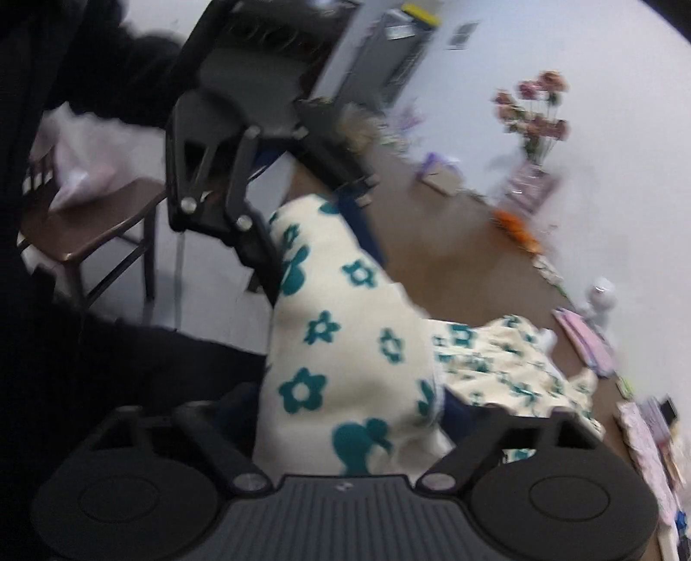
[request] Check: the spot at (x=182, y=212) nearer than 30 cm to camera? (yes/no)
[reply] Yes
[request] From the camera, how far is the brown chair @ (x=87, y=225)? (in centimetres) Just the number.
[reply] 52.7
[request] What is the distance between the camera and the spot at (x=342, y=177)? (in centimetres) Just the number.
[reply] 19.7
